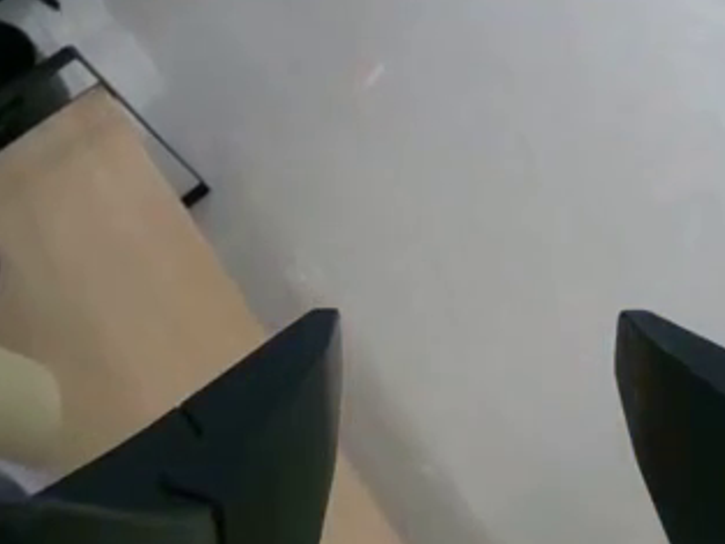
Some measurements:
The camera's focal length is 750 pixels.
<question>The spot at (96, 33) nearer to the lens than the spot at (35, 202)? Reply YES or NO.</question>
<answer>NO.</answer>
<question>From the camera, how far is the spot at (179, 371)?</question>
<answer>374 mm.</answer>
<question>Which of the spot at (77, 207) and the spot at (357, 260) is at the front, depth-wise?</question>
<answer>The spot at (77, 207).</answer>
